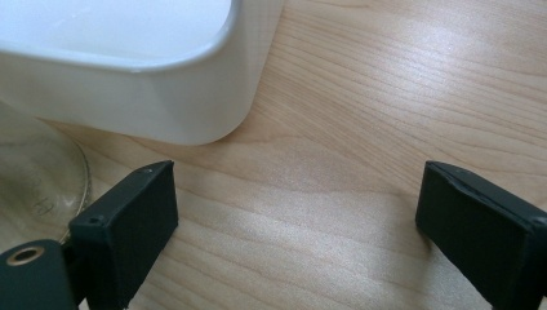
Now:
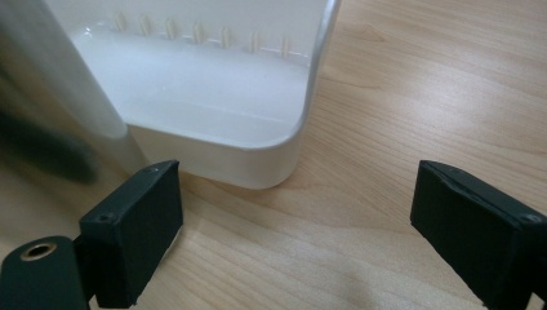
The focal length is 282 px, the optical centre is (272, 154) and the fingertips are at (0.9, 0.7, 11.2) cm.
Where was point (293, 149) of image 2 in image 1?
[236, 78]
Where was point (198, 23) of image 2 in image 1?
out of view
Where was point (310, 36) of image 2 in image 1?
out of view
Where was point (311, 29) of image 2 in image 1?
out of view
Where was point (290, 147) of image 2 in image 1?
[227, 72]
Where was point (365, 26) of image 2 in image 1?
out of view
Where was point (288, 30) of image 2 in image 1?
out of view
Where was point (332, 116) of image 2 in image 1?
[304, 45]
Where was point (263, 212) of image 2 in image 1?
[207, 177]
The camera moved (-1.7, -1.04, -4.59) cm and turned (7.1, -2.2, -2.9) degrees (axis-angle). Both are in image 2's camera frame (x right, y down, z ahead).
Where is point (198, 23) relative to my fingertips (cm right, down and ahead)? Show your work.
Match in image 1: out of view, so can't triangulate
Depth ≈ 23.1 cm
Right of the camera ≈ -6.2 cm
Down from the camera ≈ -10.8 cm
From the fingertips = (right, down, depth) − fingertips = (-6.2, -10.8, 23.1) − (0.9, 0.7, 11.2) = (-7.1, -11.5, 11.9) cm
Would closing now pinch that exact spot? no
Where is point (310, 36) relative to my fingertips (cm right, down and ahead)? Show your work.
Match in image 1: out of view, so can't triangulate
Depth ≈ 20.8 cm
Right of the camera = (x − centre x) × depth / focal length = (310 − 272) × 20.8 / 282 = 2.8 cm
Down from the camera = (y − centre y) × depth / focal length = (36 − 154) × 20.8 / 282 = -8.7 cm
From the fingertips = (right, down, depth) − fingertips = (2.8, -8.7, 20.8) − (0.9, 0.7, 11.2) = (1.9, -9.4, 9.6) cm
Would closing now pinch that exact spot? no
